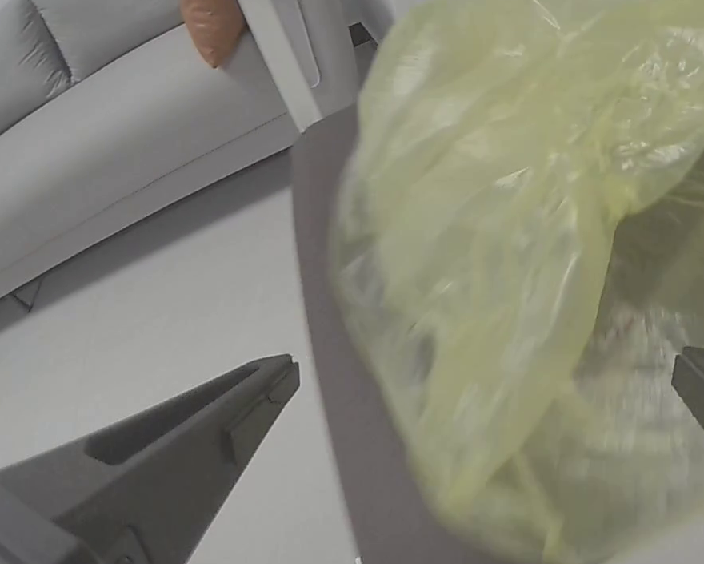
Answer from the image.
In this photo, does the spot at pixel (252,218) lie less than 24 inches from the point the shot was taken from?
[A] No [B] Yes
[A]
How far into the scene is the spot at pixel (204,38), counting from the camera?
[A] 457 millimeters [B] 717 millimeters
[B]
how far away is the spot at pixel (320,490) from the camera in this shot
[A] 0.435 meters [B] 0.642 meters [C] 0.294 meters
[B]
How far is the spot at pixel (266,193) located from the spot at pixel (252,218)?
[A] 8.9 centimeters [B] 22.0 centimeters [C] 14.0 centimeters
[A]
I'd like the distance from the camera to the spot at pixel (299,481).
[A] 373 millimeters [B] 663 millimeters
[B]
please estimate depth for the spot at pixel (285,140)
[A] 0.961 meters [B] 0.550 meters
[A]
